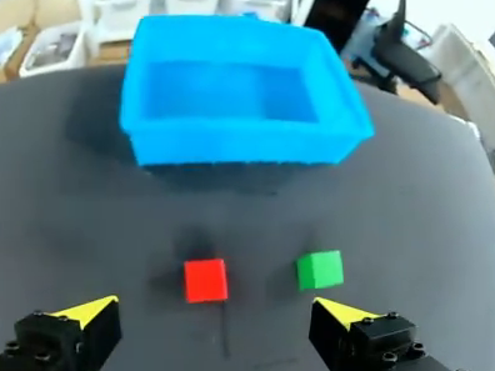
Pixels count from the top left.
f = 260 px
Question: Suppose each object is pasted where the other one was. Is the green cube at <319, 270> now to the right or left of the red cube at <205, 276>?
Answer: left

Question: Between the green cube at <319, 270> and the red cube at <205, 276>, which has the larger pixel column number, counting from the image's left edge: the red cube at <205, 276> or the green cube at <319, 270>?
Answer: the green cube

